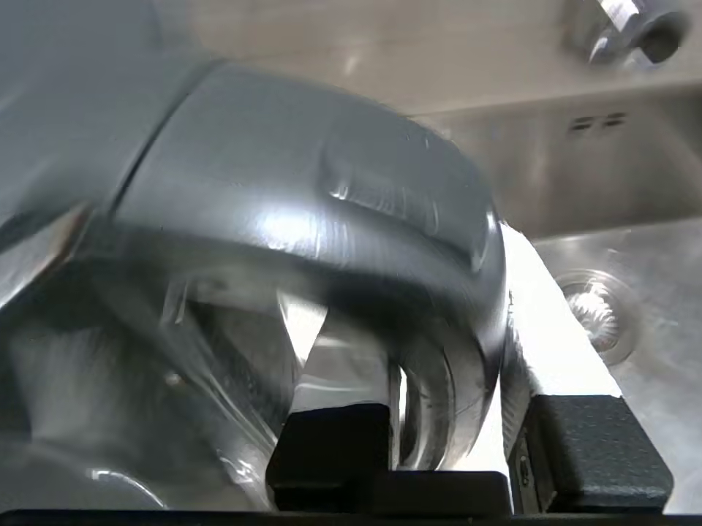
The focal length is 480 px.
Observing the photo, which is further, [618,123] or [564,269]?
[564,269]

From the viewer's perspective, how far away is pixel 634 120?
1.335 feet

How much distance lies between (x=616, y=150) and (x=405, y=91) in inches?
8.61

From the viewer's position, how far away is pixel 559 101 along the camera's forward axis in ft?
1.27

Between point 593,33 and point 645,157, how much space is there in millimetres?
146

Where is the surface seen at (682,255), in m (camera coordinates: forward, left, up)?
(0.516, -0.386, 0.009)

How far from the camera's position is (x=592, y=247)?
1.753 ft

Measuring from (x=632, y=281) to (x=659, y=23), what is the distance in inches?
11.52

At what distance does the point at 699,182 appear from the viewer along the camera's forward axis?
0.48m

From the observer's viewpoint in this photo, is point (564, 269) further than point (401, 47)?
Yes

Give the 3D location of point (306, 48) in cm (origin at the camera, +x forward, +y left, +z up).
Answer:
(41.2, 3.7, 18.3)

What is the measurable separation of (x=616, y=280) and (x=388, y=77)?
34.2 centimetres

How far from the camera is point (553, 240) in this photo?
21.35 inches

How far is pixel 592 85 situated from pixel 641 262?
24.1 centimetres

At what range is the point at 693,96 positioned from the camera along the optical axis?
38.7cm

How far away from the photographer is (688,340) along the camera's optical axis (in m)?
0.47

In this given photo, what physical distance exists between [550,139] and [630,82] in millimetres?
78

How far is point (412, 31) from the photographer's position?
16.30 inches

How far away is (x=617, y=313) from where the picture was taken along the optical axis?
0.49m

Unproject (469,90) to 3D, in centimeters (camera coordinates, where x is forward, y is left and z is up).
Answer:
(38.7, -9.8, 14.4)

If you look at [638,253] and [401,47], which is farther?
[638,253]
